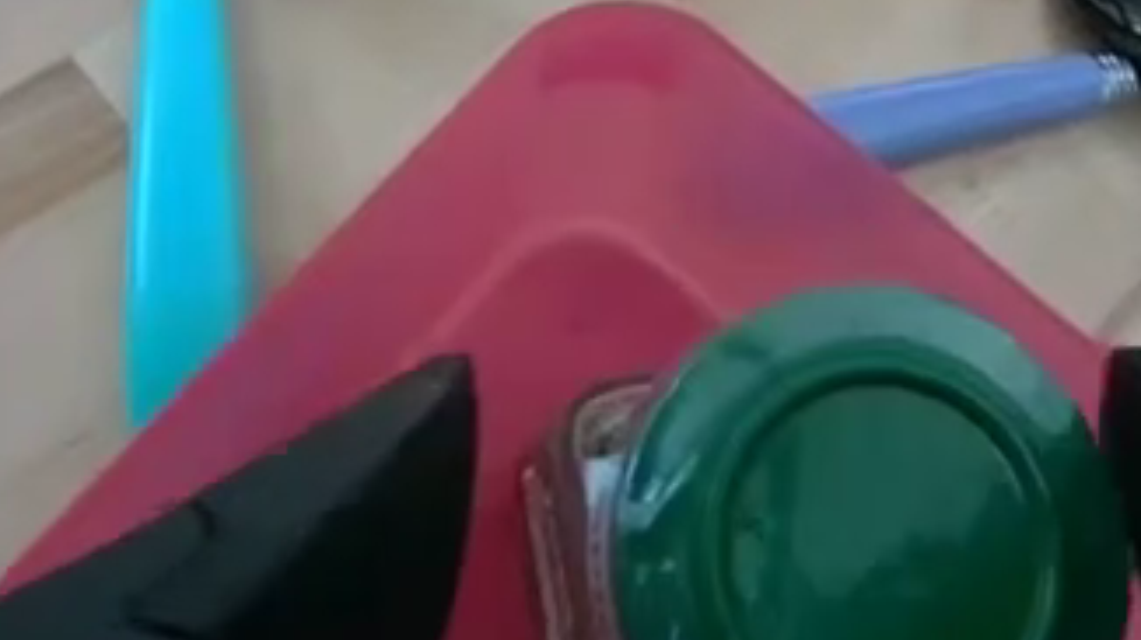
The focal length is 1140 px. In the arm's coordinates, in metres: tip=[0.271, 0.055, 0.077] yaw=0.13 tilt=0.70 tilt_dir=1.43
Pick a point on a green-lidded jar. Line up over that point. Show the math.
Green-lidded jar: pixel (838, 550)
Where the gripper would land: (793, 397)
Offset right in the picture ≈ -0.003 m
Offset up in the picture ≈ -0.015 m
Picture right, in the arm's axes = (cos(yaw), sin(yaw)) = (cos(0.13), sin(0.13)) = (0.992, 0.130)
Picture up, in the arm's axes = (-sin(yaw), cos(yaw)) = (-0.130, 0.992)
Move = offset right × picture right + offset up × picture up = -0.003 × (0.992, 0.130) + (-0.015) × (-0.130, 0.992) = (-0.001, -0.015) m
Target = tip + move = (0.271, 0.055) + (-0.001, -0.015) = (0.270, 0.040) m
Length of the move = √((-0.001)² + (-0.015)²) = 0.015 m
Lined up before the move (within 0.02 m)? 0.015 < 0.02, so yes
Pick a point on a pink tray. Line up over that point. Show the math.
Pink tray: pixel (467, 316)
Where the gripper would land: (793, 397)
Offset right in the picture ≈ -0.030 m
Offset up in the picture ≈ 0.026 m
Picture right, in the arm's axes = (cos(yaw), sin(yaw)) = (cos(0.13), sin(0.13)) = (0.992, 0.130)
Picture up, in the arm's axes = (-sin(yaw), cos(yaw)) = (-0.130, 0.992)
Move = offset right × picture right + offset up × picture up = -0.030 × (0.992, 0.130) + 0.026 × (-0.130, 0.992) = (-0.033, 0.022) m
Target = tip + move = (0.271, 0.055) + (-0.033, 0.022) = (0.238, 0.077) m
Length of the move = √((-0.033)² + 0.022²) = 0.040 m
Lined up before the move (within 0.02 m)? 0.040 ≥ 0.02, so no
